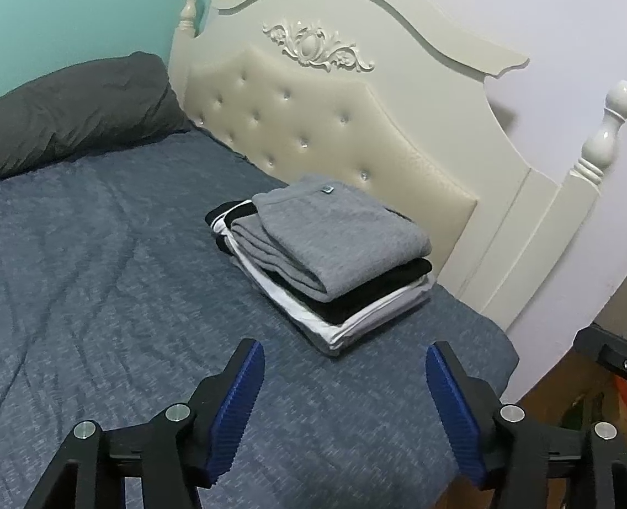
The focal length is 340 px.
| range the surface at (438,239) to the surface at (279,314) (cm) | 36.8 |
| range the surface at (110,8) to the surface at (525,172) (cm) | 135.0 |
| range the surface at (381,252) to the surface at (506,37) (cm) | 54.7 |
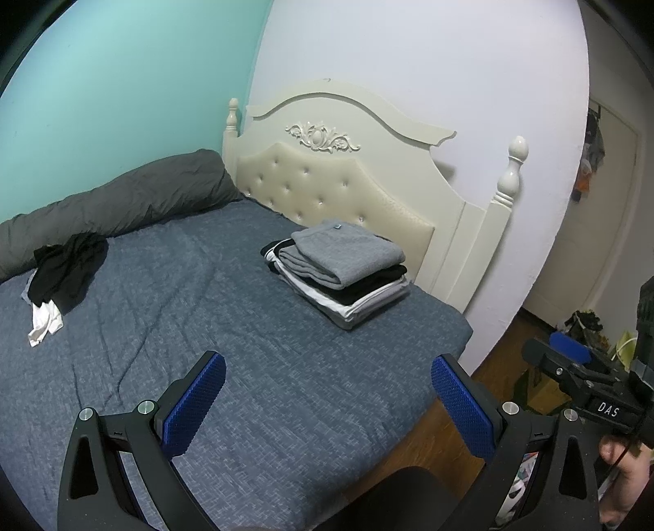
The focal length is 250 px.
| range the surface at (480,328) to the surface at (318,83) (cm) | 108.7 |
| range the surface at (413,100) to the surface at (295,271) (cm) | 69.2 |
| range the surface at (242,69) to the surface at (469,365) (cm) | 186.5 |
